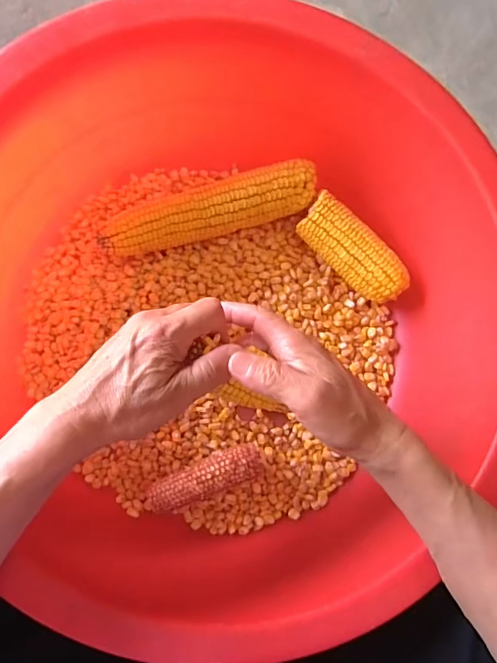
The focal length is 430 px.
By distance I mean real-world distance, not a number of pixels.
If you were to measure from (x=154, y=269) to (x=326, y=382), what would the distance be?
0.249 m

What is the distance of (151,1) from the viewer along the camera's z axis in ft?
1.189

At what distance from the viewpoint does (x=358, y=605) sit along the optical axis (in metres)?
0.310

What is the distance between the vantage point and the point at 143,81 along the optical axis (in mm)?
405

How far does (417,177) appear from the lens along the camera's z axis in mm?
428

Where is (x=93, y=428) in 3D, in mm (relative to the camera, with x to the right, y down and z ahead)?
(-101, 64, 265)

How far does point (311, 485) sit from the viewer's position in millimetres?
442

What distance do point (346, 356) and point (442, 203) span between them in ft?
0.553

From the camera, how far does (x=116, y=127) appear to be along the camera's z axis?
0.431 m

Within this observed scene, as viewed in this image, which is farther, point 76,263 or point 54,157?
point 76,263

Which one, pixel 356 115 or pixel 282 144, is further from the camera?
pixel 282 144

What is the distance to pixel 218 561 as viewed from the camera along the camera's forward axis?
377 mm

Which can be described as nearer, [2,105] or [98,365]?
[98,365]

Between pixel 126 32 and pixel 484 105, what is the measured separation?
2.875ft

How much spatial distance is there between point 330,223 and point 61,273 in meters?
0.281

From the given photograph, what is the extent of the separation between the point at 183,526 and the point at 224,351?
22.5 cm

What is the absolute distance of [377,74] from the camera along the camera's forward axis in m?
0.392

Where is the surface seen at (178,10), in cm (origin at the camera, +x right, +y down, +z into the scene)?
(-5.9, -25.5, 37.0)

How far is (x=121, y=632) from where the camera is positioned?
0.928 feet

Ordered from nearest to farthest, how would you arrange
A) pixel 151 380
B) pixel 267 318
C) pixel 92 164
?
pixel 151 380 < pixel 267 318 < pixel 92 164

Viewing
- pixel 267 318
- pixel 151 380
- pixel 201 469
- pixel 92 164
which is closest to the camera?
pixel 151 380

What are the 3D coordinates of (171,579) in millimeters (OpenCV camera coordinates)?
(-67, 213, 340)

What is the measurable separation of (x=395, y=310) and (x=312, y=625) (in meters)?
0.327
